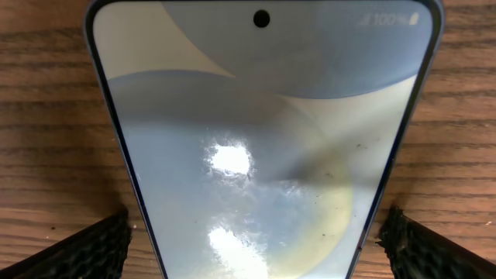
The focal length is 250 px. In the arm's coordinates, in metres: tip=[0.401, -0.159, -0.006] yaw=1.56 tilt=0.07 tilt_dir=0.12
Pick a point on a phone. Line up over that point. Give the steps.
Phone: at (262, 90)
Going straight down, the gripper lands at: (246, 229)
Offset right in the picture ≈ 0.004 m
Offset up in the picture ≈ 0.055 m
Picture right, in the arm's axes = (cos(yaw), sin(yaw)) = (cos(1.56), sin(1.56)) = (0.011, 1.000)
Picture up, in the arm's axes = (-sin(yaw), cos(yaw)) = (-1.000, 0.011)
Move = offset right * picture right + offset up * picture up = 0.004 * (0.011, 1.000) + 0.055 * (-1.000, 0.011) = (-0.055, 0.005) m
Target = tip + move = (0.401, -0.159) + (-0.055, 0.005) = (0.346, -0.154) m
Length of the move = sqrt((-0.055)^2 + 0.005^2) = 0.055 m
Lined up before the move (within 0.02 m)? 0.055 >= 0.02, so no
